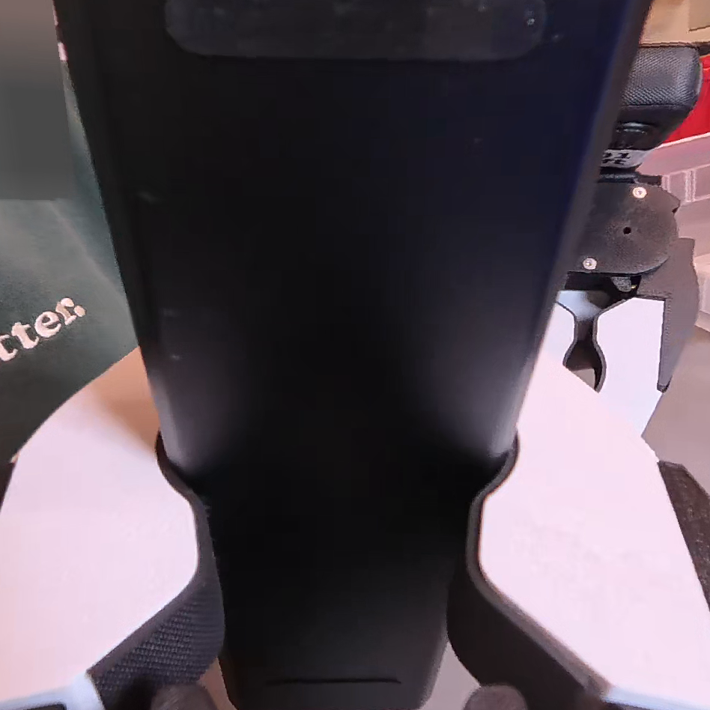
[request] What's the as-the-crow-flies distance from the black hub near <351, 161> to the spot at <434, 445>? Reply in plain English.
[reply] ~4.0 centimeters
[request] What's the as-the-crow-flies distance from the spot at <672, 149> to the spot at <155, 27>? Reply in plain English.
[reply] Straight line: 55.8 centimeters.
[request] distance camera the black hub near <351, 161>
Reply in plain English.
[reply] 5.8 centimeters or so.
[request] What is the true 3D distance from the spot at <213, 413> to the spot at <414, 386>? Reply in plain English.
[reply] It comes to 2.6 centimeters.
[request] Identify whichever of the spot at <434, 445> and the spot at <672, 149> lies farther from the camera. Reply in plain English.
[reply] The spot at <672, 149>, it's more distant.
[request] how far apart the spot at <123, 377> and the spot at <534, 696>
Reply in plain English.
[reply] It's about 8.1 centimeters.
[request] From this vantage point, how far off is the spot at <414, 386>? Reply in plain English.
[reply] Roughly 7.5 centimeters from the viewpoint.
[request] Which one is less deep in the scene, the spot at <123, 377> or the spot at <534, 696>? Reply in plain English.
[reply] The spot at <534, 696> is closer.
